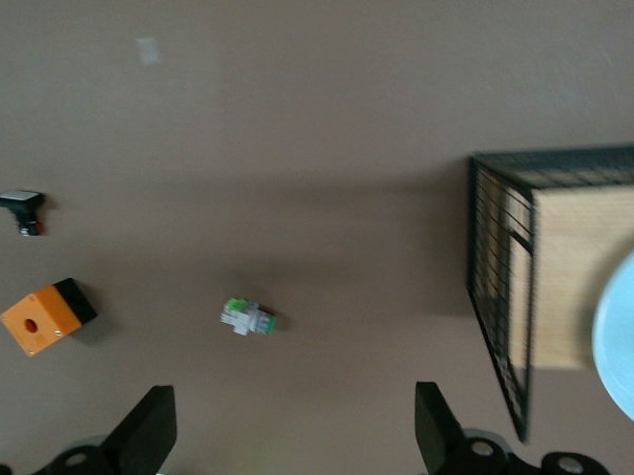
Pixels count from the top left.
[INFO] the surface at 100,35 camera range: 0.492 m
[INFO] the surface at 426,114 ↔ the surface at 566,434 distance: 0.425 m
[INFO] the surface at 410,85 z distance from camera: 0.429 m
[INFO] the surface at 272,195 depth value: 0.497 m
[INFO] the surface at 628,66 depth estimate: 0.381 m
[INFO] depth reading for the surface at 426,114: 0.433 m
[INFO] camera depth of the surface at 566,434: 0.491 m
